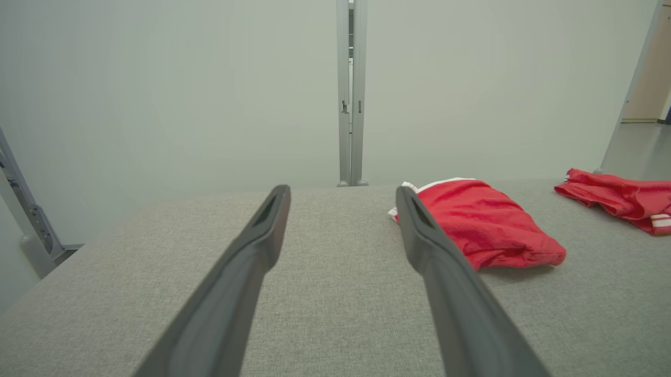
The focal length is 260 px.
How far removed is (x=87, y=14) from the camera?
611mm

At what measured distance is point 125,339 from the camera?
0.769 feet

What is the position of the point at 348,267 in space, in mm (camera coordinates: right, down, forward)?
(17, 107, 306)

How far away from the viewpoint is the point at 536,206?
1.402 ft

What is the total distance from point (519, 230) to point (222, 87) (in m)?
0.752

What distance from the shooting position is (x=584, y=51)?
0.757 meters

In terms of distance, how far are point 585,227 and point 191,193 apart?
0.965 metres

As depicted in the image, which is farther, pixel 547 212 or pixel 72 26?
pixel 72 26

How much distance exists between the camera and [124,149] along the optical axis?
757 mm

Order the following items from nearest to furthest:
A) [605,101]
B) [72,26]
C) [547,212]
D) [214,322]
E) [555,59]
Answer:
[214,322]
[547,212]
[72,26]
[555,59]
[605,101]

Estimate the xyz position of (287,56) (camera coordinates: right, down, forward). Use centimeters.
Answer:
(-13.0, -33.9, 70.1)

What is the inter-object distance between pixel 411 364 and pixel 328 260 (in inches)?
5.56

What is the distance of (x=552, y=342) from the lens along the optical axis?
220 mm

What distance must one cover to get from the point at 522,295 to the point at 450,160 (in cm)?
66.3

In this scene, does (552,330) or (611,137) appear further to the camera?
(611,137)

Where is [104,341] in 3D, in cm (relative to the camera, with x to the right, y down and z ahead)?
(-22.2, 15.7, 23.2)

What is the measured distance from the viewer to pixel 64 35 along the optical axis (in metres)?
0.623

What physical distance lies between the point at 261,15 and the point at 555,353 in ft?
2.714

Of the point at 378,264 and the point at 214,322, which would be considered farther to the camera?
the point at 378,264

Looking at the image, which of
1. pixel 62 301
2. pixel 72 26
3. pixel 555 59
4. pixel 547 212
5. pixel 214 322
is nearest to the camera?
pixel 214 322

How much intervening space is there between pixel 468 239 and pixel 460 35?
2.204 ft

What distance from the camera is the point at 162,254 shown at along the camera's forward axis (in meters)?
0.343

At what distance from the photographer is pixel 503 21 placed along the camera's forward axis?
70.9 centimetres
